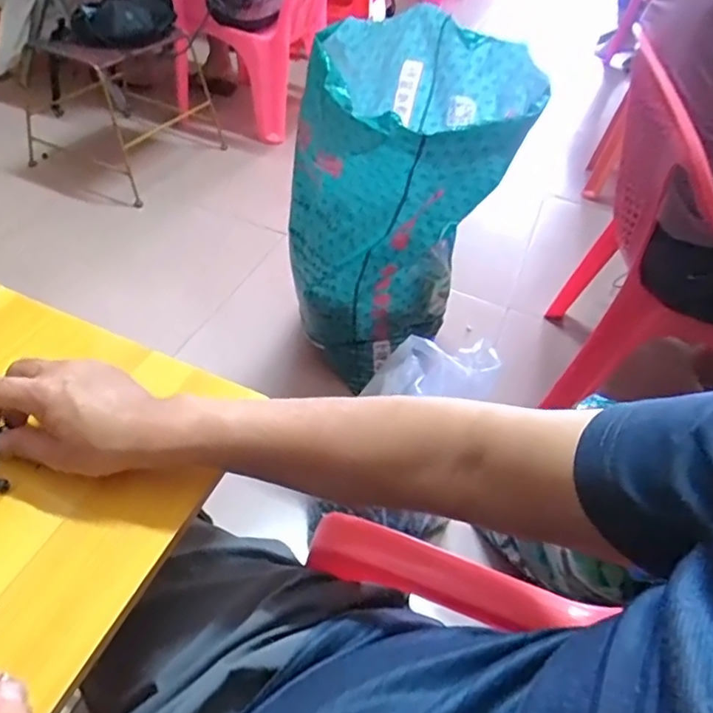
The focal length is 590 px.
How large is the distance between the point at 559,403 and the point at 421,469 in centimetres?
94.5

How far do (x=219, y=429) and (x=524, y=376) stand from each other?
113.1 cm

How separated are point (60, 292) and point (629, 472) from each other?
1.672 meters

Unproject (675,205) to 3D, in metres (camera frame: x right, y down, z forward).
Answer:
(0.455, -0.217, 0.854)

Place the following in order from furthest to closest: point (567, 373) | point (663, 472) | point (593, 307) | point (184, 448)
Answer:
point (593, 307), point (567, 373), point (184, 448), point (663, 472)

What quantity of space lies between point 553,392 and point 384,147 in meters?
0.706

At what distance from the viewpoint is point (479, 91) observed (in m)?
0.982

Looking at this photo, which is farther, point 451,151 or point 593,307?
point 593,307

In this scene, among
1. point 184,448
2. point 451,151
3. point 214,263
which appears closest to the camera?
point 184,448

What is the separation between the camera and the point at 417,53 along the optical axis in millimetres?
925

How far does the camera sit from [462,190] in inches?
34.05

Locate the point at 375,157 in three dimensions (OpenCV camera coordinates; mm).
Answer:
(26, -269, 794)

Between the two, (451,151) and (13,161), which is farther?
(13,161)

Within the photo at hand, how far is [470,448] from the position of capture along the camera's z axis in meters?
0.373

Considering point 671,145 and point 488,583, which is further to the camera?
point 671,145

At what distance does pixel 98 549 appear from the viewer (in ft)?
1.338

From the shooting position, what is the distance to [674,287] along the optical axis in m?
0.933

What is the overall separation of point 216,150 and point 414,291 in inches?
41.84

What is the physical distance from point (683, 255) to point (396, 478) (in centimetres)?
72.6

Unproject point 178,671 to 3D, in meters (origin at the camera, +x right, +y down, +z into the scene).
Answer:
(-0.127, 0.224, 0.425)

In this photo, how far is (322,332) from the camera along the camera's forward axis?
3.575ft

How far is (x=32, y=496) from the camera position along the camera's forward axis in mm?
425

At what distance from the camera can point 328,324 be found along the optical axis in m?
1.070
